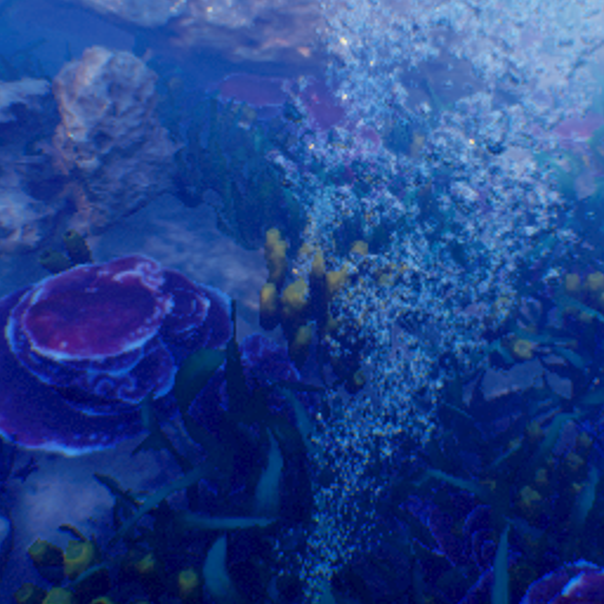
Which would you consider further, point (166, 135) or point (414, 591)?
point (166, 135)

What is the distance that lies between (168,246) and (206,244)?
1.08 feet

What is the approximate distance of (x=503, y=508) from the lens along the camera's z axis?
4.71 meters

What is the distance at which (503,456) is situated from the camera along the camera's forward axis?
4954 mm

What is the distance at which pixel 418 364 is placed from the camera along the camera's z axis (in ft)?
20.3

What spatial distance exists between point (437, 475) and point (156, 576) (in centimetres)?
172

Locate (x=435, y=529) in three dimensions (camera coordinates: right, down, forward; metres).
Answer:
(0.88, 1.40, 5.01)

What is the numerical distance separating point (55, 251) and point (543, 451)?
391cm

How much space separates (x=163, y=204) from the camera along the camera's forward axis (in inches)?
285

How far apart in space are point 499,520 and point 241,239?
336cm

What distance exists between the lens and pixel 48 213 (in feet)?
21.7

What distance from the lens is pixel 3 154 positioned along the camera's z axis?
6683 millimetres

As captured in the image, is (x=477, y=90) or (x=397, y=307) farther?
(x=477, y=90)

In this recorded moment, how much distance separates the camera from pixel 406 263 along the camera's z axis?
6.02 m

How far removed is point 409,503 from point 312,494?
79cm

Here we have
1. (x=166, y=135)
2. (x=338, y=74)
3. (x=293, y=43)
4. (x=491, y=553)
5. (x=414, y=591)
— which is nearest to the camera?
(x=414, y=591)

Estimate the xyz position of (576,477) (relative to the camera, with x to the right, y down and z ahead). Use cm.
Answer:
(177, 108, 488)

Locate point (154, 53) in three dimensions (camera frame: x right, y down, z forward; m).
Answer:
(-1.82, -3.16, 9.29)

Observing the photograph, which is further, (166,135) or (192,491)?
(166,135)

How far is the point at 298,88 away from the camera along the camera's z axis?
8.58 metres

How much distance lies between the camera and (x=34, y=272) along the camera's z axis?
6470 mm

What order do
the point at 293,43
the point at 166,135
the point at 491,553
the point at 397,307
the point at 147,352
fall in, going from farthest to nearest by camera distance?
the point at 293,43, the point at 166,135, the point at 397,307, the point at 147,352, the point at 491,553

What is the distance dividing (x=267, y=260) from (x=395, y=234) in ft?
4.06
